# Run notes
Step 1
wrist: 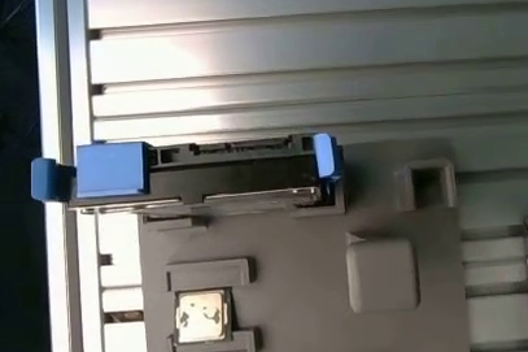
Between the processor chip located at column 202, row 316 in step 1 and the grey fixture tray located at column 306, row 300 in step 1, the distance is 0.069 metres.
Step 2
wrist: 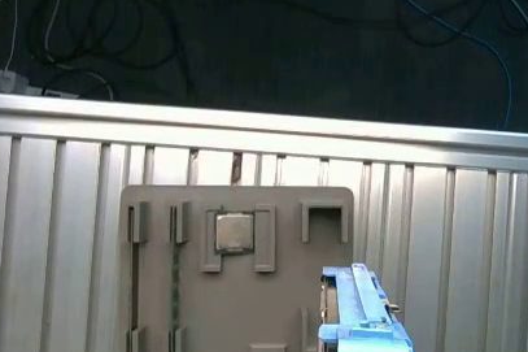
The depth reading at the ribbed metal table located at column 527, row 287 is 0.485 metres.
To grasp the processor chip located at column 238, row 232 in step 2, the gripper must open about 0.033 metres.
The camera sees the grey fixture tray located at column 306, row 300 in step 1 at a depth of 0.347 metres.
